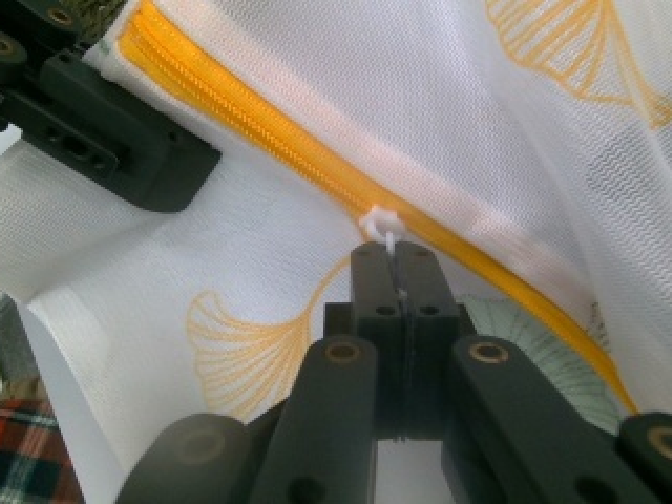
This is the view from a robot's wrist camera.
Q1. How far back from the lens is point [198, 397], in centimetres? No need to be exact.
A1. Around 17 cm.

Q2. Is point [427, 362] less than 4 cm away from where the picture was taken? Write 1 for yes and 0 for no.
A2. 0

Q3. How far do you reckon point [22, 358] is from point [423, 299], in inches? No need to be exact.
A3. Around 55 in.

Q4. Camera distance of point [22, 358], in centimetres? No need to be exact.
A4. Around 119 cm.

